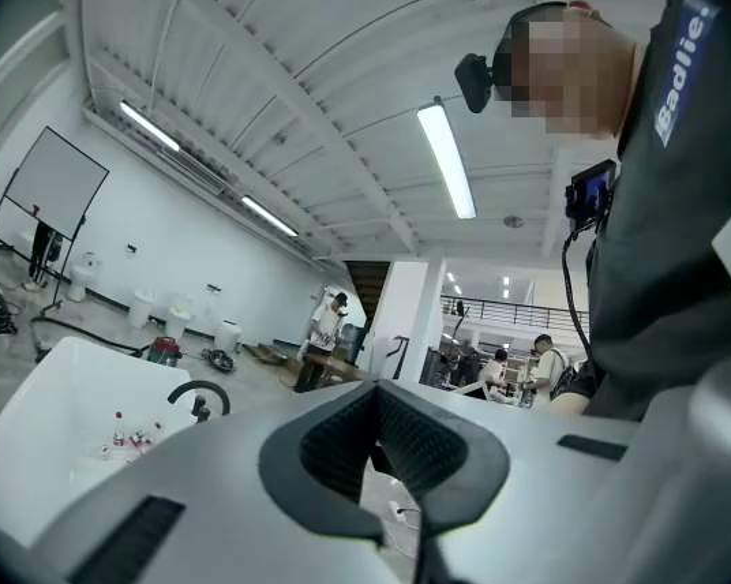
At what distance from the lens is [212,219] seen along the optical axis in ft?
12.330

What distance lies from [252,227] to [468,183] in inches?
172.89

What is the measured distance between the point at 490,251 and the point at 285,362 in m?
4.594

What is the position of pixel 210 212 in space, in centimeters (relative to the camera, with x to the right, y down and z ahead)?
(-337.1, -168.3, 370.5)

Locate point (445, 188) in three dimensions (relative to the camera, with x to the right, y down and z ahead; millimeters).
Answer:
(943, -1225, 2172)

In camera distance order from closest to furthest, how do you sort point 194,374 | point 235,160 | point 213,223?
point 194,374 < point 235,160 < point 213,223

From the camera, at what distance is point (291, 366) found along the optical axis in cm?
425.0

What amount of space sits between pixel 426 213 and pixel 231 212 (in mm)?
3906

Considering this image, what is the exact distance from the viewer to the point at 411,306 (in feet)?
13.782

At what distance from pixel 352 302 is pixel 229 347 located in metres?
3.394

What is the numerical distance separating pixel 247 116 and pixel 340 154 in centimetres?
135.1

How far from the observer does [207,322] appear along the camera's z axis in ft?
13.186

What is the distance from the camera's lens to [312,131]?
66.27 inches

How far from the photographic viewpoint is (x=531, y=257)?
2.415 m

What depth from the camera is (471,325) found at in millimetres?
6377

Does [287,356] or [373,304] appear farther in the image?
[373,304]

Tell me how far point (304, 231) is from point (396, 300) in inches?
93.59

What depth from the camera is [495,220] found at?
2.324 m

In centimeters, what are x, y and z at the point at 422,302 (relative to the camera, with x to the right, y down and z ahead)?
(89.5, 16.7, 318.0)

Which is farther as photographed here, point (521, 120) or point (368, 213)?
point (368, 213)

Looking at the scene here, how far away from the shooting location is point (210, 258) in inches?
153.29

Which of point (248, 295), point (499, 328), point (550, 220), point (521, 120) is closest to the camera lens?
point (521, 120)

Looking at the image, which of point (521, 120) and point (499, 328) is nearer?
point (521, 120)
